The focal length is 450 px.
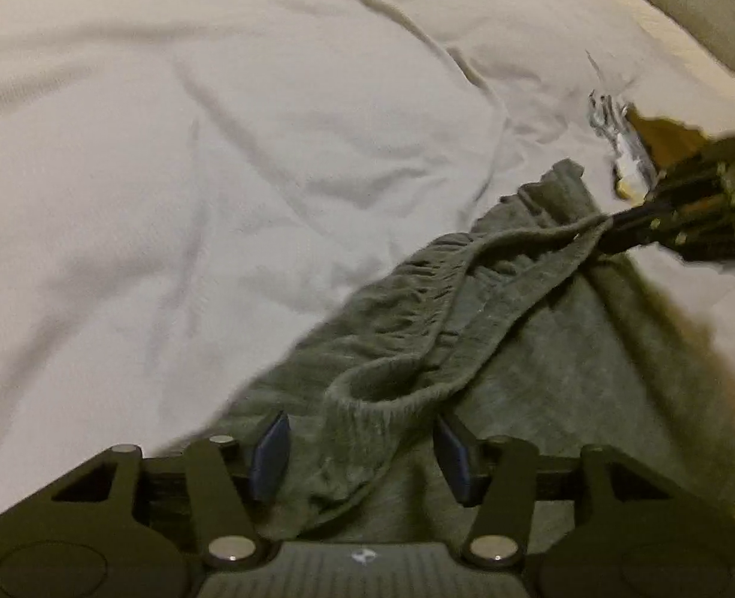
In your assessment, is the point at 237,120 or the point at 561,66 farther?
the point at 561,66

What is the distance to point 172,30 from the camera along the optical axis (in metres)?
0.32

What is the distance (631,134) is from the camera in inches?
19.06

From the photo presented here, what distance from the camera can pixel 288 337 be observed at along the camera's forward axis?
215mm

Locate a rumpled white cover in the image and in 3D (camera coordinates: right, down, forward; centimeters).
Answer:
[132,169], at (-14.0, -7.8, 23.7)

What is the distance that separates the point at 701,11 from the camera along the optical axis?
735 millimetres

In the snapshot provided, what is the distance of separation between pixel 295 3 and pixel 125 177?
299mm

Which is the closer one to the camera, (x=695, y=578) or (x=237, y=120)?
(x=695, y=578)

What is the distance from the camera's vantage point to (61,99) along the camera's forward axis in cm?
24.7

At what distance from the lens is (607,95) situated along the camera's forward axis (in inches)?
18.96

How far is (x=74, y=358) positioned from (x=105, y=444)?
0.141ft

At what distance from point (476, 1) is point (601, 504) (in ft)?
2.00

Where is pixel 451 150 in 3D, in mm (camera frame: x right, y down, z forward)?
(66, -118, 342)

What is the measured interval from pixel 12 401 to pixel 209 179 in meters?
0.17

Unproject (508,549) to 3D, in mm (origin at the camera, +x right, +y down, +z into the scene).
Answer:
(22, 38, 60)

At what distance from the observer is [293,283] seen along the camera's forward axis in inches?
9.18

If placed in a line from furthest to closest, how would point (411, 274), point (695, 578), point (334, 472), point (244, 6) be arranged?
point (244, 6), point (411, 274), point (334, 472), point (695, 578)

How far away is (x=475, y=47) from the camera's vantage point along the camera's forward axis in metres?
0.46
